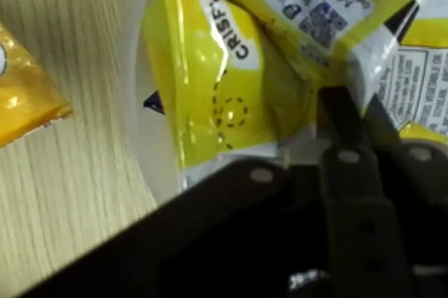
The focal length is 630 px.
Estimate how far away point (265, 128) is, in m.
0.171
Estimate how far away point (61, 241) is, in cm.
31.3
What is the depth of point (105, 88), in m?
0.305
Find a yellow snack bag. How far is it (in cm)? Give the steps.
Position in the image: (238, 106)
Edges: (155, 81), (275, 50)
Size in pixels = √((275 − 155)² + (81 − 50)²) = 124 px
Physical size ≈ 3.3 cm
Depth = focal length × physical size ÷ size in pixels = 630 × 3.3 ÷ 124 = 16.8 cm
